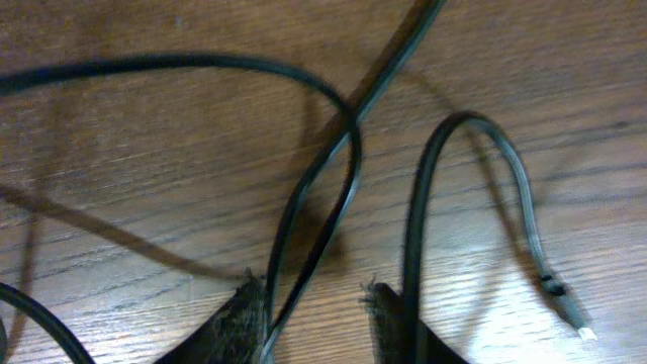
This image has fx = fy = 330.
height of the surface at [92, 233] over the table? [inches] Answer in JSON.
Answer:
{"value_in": 0.0}
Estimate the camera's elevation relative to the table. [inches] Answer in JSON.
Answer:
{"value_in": 3.9}
